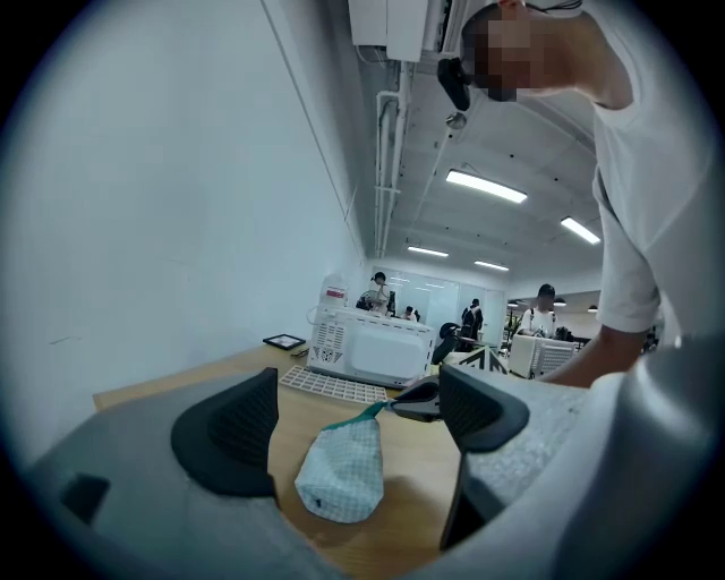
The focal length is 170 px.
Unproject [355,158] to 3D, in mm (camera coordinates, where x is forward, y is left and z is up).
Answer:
(2071, 96, 1778)

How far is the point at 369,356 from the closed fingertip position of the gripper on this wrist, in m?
0.50

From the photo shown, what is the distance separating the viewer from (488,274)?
173.15 inches

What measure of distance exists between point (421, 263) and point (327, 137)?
13.213 ft

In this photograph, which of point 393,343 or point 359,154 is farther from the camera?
point 359,154

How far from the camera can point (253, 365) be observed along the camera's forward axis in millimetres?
539

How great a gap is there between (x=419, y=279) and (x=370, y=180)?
9.161 ft

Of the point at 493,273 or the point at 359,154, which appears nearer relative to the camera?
the point at 359,154

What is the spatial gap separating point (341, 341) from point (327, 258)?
1.44 meters

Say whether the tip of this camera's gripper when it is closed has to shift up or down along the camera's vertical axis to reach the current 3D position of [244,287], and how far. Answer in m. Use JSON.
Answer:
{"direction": "up", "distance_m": 0.042}

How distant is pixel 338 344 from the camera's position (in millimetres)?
600

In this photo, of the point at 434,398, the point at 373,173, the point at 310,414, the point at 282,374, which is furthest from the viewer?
the point at 373,173

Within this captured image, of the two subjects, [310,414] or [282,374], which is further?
[282,374]

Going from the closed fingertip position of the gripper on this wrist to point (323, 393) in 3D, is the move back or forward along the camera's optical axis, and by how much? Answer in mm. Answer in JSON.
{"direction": "forward", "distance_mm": 365}

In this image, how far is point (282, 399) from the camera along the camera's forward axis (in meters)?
0.40

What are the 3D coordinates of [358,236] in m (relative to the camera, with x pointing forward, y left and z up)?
(3.427, 0.072, 1.001)

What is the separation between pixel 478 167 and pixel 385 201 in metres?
1.74

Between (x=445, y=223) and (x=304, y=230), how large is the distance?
4353mm

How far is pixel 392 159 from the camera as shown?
6.056 ft

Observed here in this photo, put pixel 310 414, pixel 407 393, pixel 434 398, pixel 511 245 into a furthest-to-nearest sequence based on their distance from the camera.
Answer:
pixel 511 245 → pixel 310 414 → pixel 407 393 → pixel 434 398

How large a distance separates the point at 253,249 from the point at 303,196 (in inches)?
22.68

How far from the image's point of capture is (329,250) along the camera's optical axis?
1885 mm

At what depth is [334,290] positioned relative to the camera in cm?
186.3

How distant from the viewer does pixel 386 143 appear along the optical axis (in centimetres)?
150.4

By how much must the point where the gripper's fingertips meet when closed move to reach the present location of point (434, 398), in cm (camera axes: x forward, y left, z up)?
(12.7, -11.0, -13.2)

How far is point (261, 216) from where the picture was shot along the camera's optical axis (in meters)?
0.74

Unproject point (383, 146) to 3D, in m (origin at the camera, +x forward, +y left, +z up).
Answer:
(1.558, -0.233, 1.508)
